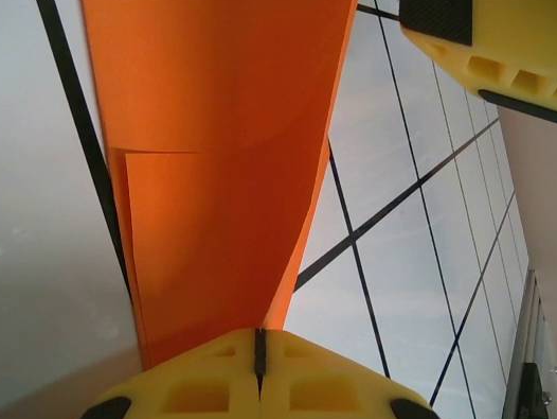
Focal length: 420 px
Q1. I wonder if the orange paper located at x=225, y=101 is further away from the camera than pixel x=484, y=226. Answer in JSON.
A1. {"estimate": false}

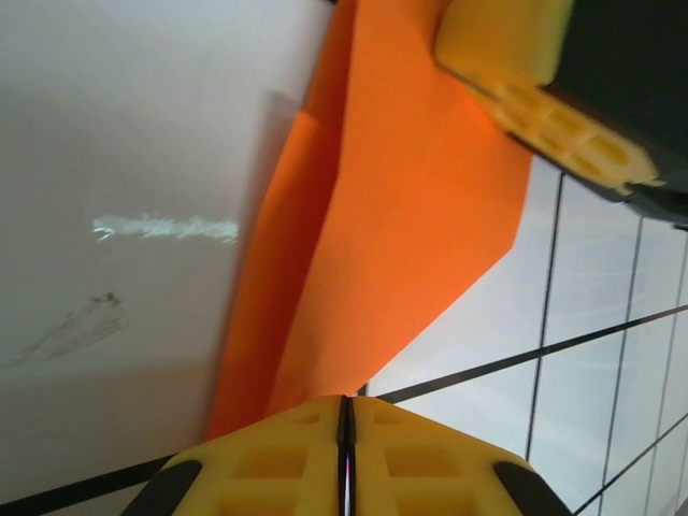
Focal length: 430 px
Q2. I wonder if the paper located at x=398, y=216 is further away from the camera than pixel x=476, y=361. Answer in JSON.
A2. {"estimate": false}

